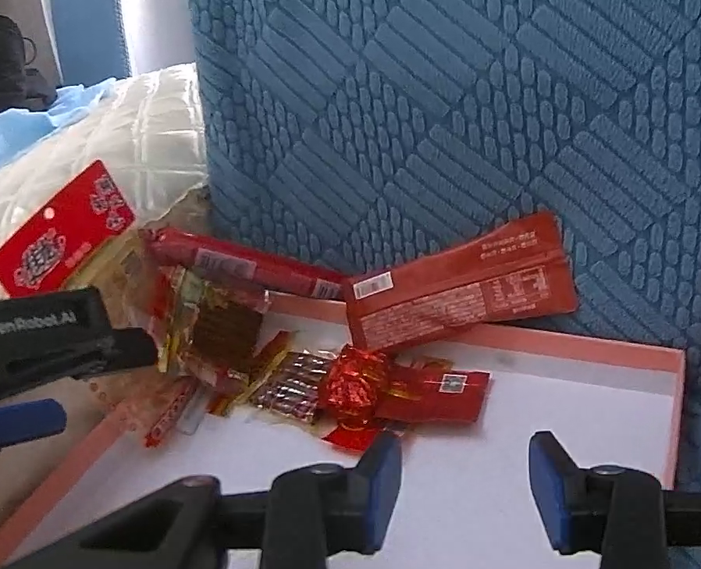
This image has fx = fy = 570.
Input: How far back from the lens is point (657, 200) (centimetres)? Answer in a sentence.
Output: The camera is separated from point (657, 200) by 26.2 cm.
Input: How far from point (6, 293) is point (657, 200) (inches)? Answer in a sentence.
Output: The 3D distance between point (657, 200) and point (6, 293) comes to 13.8 in.
